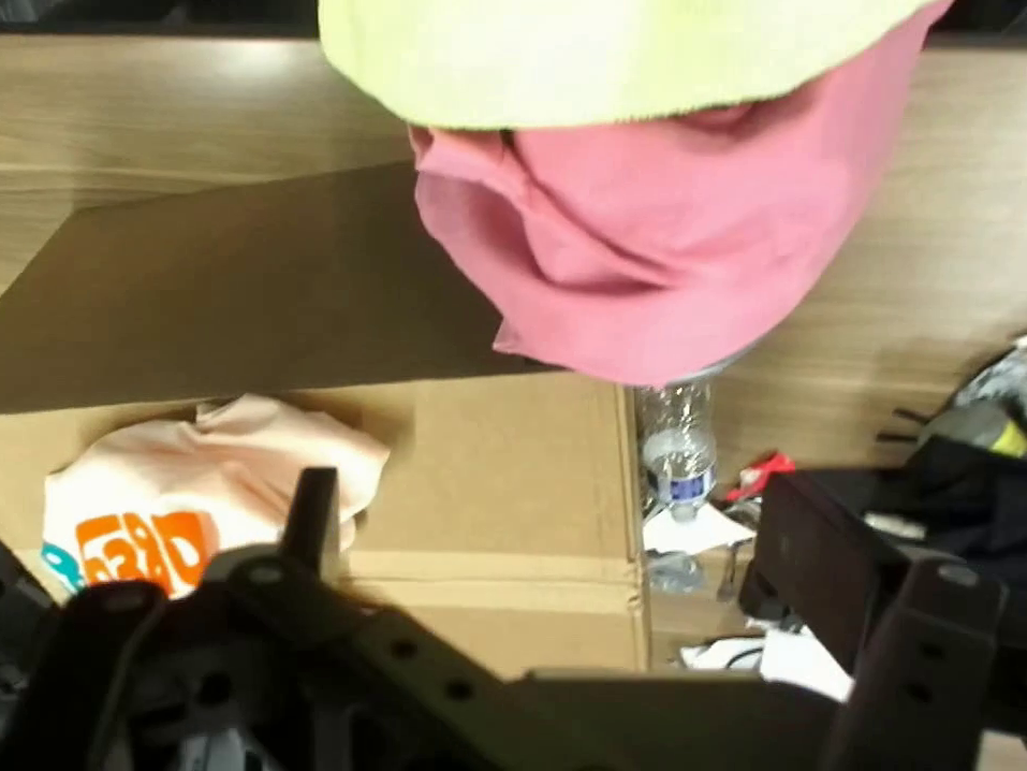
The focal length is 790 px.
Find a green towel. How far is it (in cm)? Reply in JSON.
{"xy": [473, 63], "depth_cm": 20.7}
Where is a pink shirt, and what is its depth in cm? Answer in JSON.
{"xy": [645, 235], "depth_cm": 22.6}
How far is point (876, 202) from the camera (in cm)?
57.9
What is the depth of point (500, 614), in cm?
55.7
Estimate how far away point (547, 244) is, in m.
0.247
